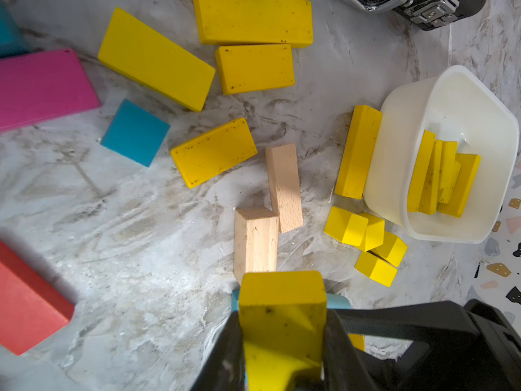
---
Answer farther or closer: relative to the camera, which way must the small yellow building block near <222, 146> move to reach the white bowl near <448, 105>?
farther
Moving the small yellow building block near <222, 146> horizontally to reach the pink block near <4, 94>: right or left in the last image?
left
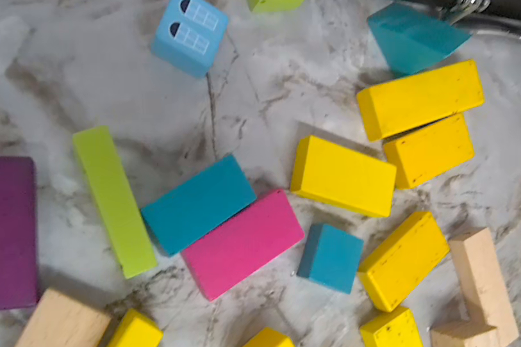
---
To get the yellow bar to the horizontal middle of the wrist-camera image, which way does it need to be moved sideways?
left
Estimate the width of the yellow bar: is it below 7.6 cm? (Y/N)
Y.
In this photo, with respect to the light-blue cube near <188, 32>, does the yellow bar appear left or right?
right
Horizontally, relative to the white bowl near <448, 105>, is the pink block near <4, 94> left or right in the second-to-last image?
left
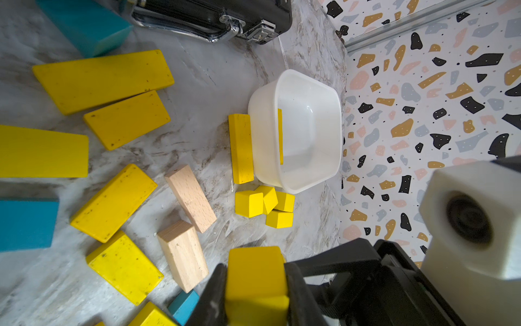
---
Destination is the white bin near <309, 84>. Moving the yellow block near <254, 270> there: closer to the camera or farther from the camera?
farther
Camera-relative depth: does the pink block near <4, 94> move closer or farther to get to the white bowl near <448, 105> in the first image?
farther
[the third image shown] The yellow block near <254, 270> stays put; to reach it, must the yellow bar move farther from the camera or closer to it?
closer
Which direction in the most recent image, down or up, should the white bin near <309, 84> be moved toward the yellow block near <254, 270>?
down
